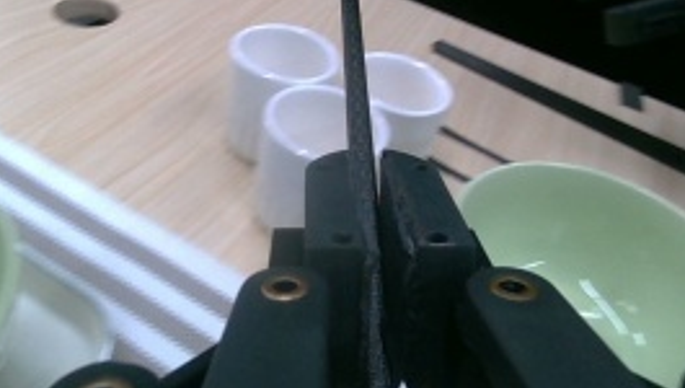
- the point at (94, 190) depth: 30 centimeters
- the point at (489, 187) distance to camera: 27 centimeters
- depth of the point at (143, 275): 27 centimeters
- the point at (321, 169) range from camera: 10 centimeters
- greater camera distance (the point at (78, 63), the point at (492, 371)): the point at (78, 63)
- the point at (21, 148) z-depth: 31 centimeters
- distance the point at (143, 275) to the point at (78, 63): 19 centimeters
